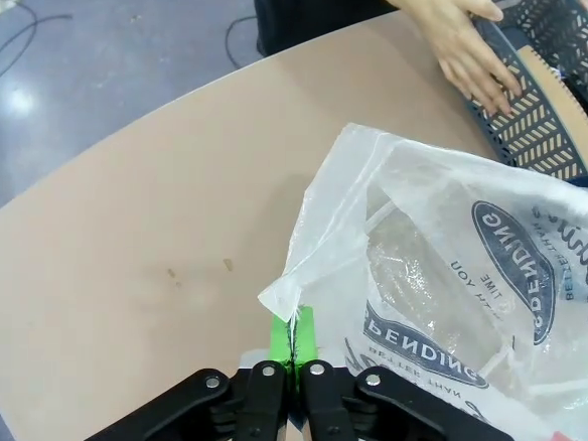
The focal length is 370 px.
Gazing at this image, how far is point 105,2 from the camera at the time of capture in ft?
4.68

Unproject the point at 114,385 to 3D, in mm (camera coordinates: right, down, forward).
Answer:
(-187, 171, 322)

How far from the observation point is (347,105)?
0.40m

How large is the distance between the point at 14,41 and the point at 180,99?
188.6 cm

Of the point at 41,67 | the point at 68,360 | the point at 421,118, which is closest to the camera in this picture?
the point at 68,360

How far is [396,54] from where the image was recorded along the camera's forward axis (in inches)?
16.41

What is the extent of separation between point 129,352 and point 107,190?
0.566 feet

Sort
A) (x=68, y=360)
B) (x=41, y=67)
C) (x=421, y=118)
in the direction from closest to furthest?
(x=68, y=360) < (x=421, y=118) < (x=41, y=67)

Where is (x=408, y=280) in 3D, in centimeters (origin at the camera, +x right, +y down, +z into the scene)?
(10.2, 5.3, 31.3)

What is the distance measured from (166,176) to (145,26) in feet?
4.73

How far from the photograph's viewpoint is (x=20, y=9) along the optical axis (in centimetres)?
141.2

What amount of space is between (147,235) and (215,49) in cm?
129.7

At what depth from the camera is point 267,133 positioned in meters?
0.39

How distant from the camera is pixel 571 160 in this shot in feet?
0.89

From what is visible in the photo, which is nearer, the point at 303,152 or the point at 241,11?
the point at 303,152

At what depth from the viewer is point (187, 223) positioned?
1.183 ft

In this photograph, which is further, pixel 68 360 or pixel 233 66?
pixel 233 66

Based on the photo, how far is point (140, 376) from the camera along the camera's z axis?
1.073ft

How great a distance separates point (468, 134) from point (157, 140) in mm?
365

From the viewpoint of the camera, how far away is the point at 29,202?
34.6 cm

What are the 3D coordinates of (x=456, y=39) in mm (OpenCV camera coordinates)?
(151, -168, 288)

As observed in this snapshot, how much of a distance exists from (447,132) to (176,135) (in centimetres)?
31.3

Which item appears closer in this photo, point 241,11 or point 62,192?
point 62,192
